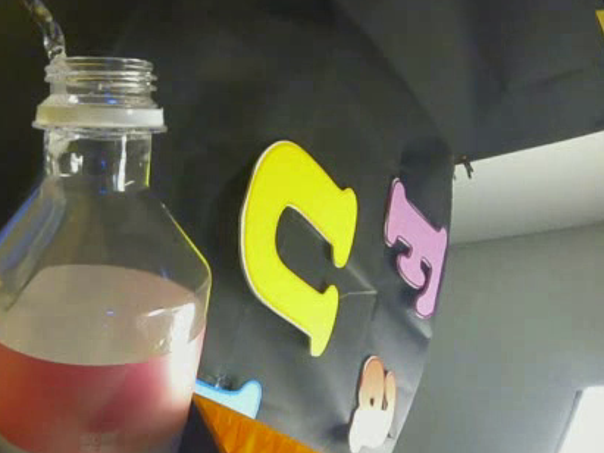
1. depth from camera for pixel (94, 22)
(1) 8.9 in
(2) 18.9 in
2
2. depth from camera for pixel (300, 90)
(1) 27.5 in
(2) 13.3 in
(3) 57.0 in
1
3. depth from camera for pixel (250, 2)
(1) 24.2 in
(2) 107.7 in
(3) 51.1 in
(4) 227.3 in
1
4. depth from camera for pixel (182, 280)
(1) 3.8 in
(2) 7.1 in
1
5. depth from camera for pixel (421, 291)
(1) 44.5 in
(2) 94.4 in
1
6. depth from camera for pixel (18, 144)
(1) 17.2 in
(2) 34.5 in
1
